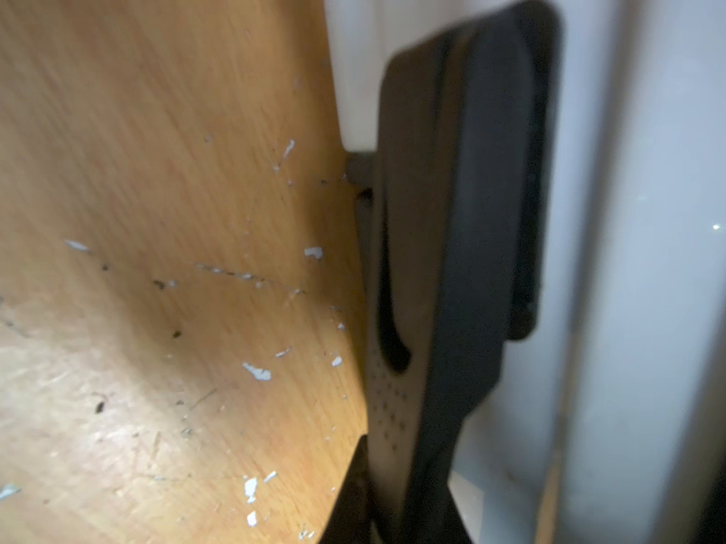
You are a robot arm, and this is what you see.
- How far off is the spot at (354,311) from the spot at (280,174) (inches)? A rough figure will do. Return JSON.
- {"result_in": 2}
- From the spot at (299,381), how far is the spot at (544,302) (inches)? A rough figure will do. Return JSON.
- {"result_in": 4}
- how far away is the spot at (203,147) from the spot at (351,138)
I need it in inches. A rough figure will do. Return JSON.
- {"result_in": 2}
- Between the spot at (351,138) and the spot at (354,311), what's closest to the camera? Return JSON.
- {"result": "spot at (351,138)"}
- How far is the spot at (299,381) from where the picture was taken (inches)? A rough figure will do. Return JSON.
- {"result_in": 5}
